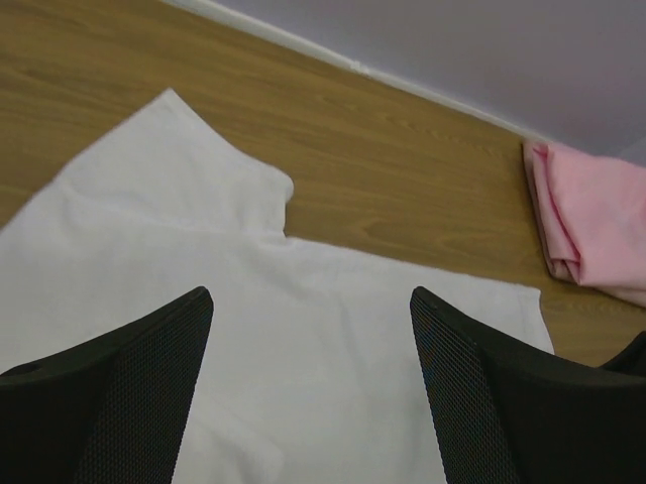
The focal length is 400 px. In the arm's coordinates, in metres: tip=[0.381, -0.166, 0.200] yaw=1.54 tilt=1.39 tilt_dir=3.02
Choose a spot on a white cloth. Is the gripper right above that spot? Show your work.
White cloth: pixel (310, 395)
Spot straight below the gripper: (211, 375)
Offset right in the picture ≈ 0.080 m
Offset up in the picture ≈ -0.009 m
Picture right, in the arm's axes = (cos(yaw), sin(yaw)) = (cos(1.54), sin(1.54)) = (0.031, 1.000)
Picture up, in the arm's axes = (-sin(yaw), cos(yaw)) = (-1.000, 0.031)
Move = offset right × picture right + offset up × picture up = 0.080 × (0.031, 1.000) + (-0.009) × (-1.000, 0.031) = (0.011, 0.080) m
Goal = tip + move = (0.381, -0.166) + (0.011, 0.080) = (0.392, -0.086) m
Distance to move = √(0.011² + 0.080²) = 0.081 m
Lined up (within 0.02 m)? 0.081 ≥ 0.02, so no
